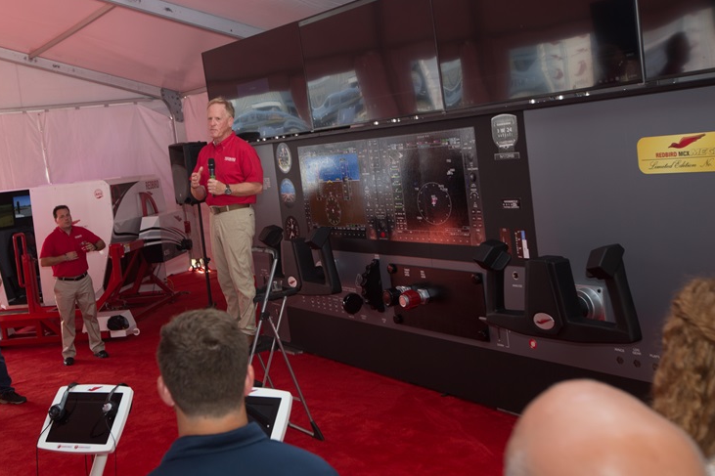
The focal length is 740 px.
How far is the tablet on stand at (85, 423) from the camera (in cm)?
301.4
